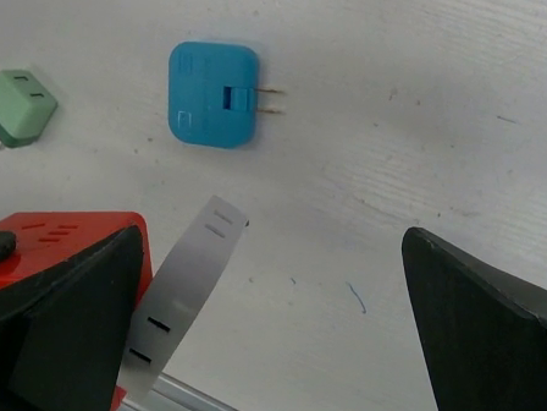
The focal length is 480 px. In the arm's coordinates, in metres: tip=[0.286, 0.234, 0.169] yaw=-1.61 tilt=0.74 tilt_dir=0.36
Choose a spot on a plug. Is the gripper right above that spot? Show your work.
Plug: at (16, 109)
Spot straight below the gripper: (361, 160)
Error right in the picture ≈ -0.242 m
Error up in the picture ≈ 0.029 m
Picture right, in the arm's axes = (cos(yaw), sin(yaw)) = (cos(-1.61), sin(-1.61)) = (-0.039, -0.999)
Picture up, in the arm's axes = (-sin(yaw), cos(yaw)) = (0.999, -0.039)
Move = error right × picture right + error up × picture up = -0.242 × (-0.039, -0.999) + 0.029 × (0.999, -0.039) = (0.038, 0.241) m
New position = tip + move = (0.286, 0.234) + (0.038, 0.241) = (0.324, 0.475) m
Distance to move = √(0.038² + 0.241²) = 0.244 m
Lined up (within 0.02 m)? 0.244 ≥ 0.02, so no
